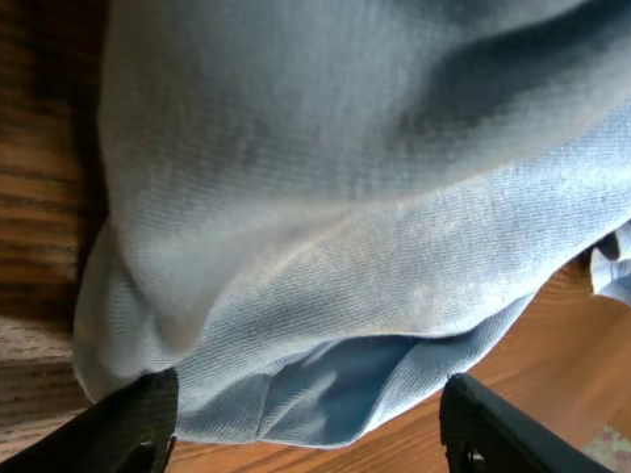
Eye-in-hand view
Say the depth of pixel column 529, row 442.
about 6.3 cm
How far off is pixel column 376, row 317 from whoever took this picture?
about 9.8 cm
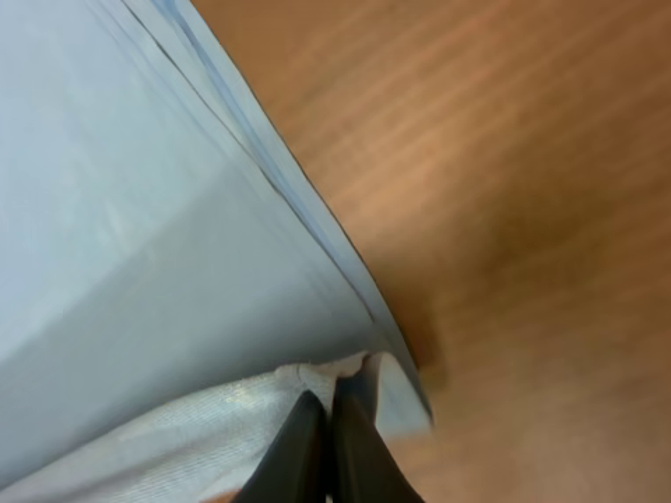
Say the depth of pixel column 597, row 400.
about 19.8 cm
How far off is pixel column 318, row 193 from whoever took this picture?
about 21.1 cm
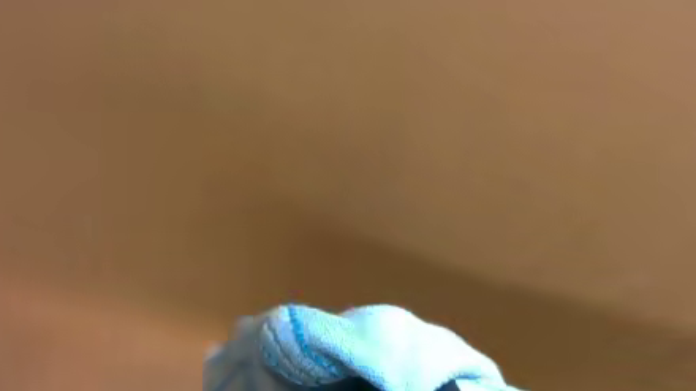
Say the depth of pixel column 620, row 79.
about 32.6 cm
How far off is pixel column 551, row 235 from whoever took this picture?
about 42.5 cm
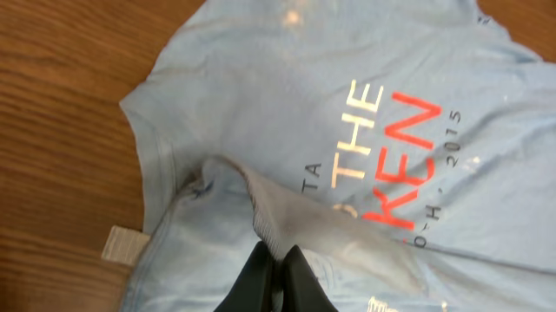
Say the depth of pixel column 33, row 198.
about 19.6 cm
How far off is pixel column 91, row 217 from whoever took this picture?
about 20.6 cm
